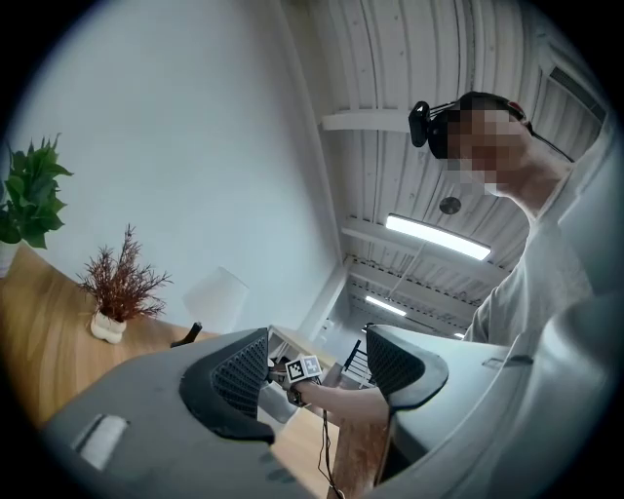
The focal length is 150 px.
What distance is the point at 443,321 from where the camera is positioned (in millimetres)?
3387

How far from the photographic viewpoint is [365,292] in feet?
14.615

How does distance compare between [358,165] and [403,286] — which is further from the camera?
[403,286]

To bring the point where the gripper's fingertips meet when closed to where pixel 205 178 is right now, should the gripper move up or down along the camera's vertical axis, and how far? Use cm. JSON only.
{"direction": "up", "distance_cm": 53.8}

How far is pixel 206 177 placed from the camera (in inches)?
32.00

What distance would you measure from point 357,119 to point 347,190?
1.139m

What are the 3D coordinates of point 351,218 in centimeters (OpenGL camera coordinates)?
(66.4, 55.8, -255.8)

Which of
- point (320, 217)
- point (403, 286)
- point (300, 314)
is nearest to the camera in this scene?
point (320, 217)

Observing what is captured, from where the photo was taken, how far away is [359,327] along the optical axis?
4.332 meters

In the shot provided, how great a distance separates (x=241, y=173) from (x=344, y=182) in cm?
151.8

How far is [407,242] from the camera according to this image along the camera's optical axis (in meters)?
2.053

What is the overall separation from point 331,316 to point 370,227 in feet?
11.115

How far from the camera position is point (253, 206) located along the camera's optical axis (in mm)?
1198

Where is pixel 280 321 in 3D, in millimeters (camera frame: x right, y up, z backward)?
(-509, -1068, -2049)

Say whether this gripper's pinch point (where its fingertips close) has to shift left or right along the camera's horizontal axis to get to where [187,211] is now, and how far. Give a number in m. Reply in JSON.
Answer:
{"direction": "left", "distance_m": 0.854}

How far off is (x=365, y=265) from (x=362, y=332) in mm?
2375

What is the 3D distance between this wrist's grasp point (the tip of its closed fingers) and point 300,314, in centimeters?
269.8

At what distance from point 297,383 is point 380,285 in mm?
3346

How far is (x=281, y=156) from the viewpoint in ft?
4.049

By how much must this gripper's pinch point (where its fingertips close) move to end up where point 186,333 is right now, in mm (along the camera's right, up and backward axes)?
(-599, -336, -389)

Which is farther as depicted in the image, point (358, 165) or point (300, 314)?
point (300, 314)

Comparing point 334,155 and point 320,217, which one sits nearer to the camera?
point 334,155

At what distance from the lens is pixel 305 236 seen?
6.497 feet

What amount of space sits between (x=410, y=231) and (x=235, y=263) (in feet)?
5.759

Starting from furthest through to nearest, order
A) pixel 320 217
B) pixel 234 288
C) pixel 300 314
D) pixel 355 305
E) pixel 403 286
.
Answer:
pixel 355 305
pixel 403 286
pixel 300 314
pixel 320 217
pixel 234 288

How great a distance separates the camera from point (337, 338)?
4280 millimetres

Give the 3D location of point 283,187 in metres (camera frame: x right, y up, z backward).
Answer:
(-0.311, 0.626, -1.393)
